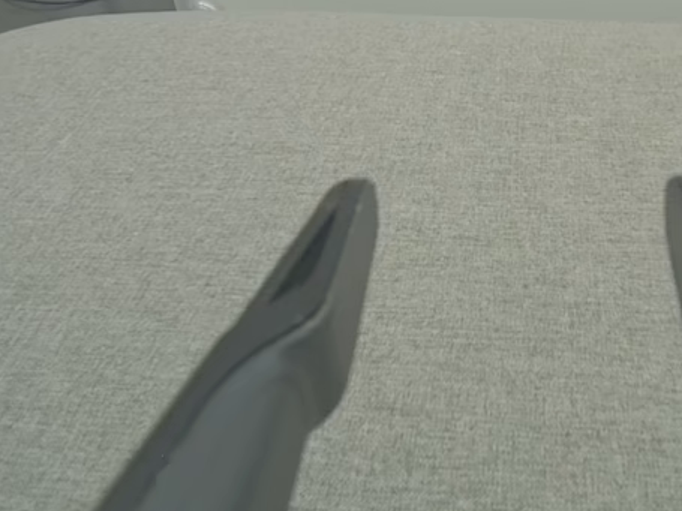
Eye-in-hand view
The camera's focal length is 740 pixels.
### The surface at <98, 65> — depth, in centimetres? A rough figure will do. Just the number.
39

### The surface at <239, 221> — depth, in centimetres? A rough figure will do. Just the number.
28

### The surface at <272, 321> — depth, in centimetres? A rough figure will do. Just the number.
8

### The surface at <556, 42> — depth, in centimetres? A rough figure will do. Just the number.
36

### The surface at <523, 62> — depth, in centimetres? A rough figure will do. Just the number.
34

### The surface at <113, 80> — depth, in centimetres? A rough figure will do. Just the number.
38

